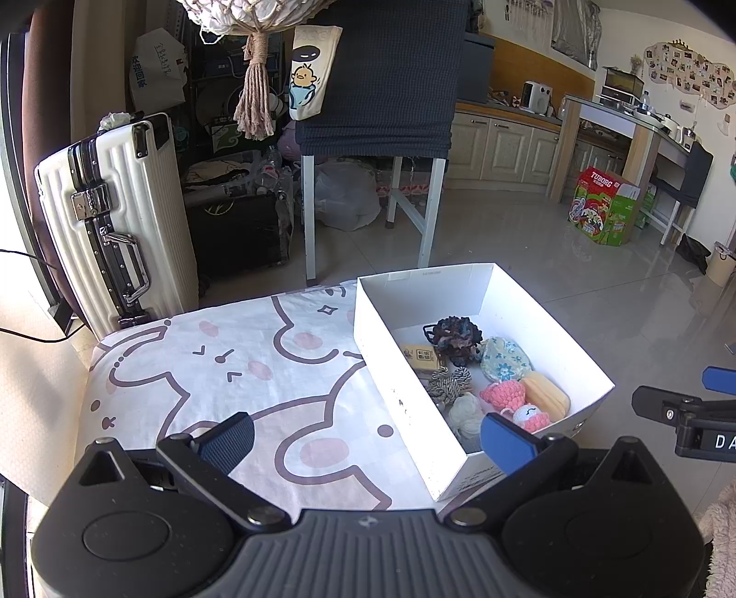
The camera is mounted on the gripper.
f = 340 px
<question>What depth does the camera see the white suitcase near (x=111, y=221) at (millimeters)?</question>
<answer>Somewhere near 435 mm.</answer>
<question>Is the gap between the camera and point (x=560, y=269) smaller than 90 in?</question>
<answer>Yes.</answer>
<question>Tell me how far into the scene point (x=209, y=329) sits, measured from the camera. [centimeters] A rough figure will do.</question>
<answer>It's about 56 cm away.</answer>
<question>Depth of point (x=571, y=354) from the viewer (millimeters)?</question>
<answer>I'd say 436 mm.</answer>
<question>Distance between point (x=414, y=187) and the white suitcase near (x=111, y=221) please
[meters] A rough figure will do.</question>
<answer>It comes to 1.23 m.</answer>
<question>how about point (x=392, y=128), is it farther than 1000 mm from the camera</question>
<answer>No.</answer>
